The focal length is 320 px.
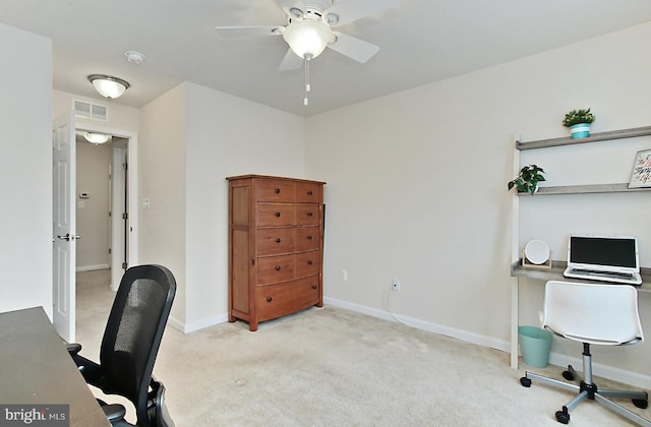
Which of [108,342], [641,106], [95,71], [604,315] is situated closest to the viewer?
[108,342]

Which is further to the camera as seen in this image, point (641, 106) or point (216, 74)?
point (216, 74)

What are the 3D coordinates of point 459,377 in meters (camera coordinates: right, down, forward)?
(0.95, 1.17, 2.32)

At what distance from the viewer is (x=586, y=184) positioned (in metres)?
2.39

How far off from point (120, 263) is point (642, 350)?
570cm

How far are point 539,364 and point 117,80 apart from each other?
4405mm

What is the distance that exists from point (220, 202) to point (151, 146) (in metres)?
1.10

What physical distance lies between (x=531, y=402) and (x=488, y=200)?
1.55m

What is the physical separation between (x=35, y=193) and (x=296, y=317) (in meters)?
2.52

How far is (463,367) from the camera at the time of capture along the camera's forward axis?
247 centimetres

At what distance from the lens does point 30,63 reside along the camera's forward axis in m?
2.34

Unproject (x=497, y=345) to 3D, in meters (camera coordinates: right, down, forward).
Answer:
(1.48, 1.13, 2.79)

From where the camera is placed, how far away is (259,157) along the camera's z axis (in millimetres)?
3869

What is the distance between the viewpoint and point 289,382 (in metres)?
2.24

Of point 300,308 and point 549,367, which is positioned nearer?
point 549,367

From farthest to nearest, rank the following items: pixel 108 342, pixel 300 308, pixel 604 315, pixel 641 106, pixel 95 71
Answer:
pixel 300 308
pixel 95 71
pixel 641 106
pixel 604 315
pixel 108 342

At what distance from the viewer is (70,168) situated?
2.78 meters

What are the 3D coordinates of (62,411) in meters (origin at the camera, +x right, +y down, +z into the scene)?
(-0.63, 0.47, 0.77)

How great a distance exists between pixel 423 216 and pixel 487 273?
78cm

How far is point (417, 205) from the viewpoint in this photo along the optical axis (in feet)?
10.8

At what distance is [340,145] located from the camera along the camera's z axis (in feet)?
13.1

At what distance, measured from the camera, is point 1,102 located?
87.5 inches
